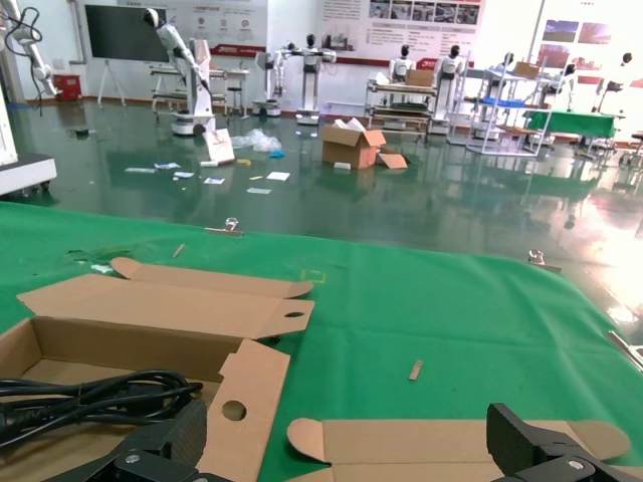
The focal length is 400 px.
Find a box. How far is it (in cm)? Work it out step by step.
Pixel: (349, 146)
Opposite edges: (323, 145), (376, 150)
Apparent size = sqrt((376 - 323)^2 + (150 - 145)^2) = 53 px
Actual size ≈ 58.5 cm
Distance = focal length * actual size / apparent size = 400 * 58.5 / 53 = 441.5 cm
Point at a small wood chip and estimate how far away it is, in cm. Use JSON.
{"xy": [414, 376], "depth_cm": 44.3}
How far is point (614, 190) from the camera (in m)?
4.073
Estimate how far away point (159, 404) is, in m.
0.367
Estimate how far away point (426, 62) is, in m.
5.678
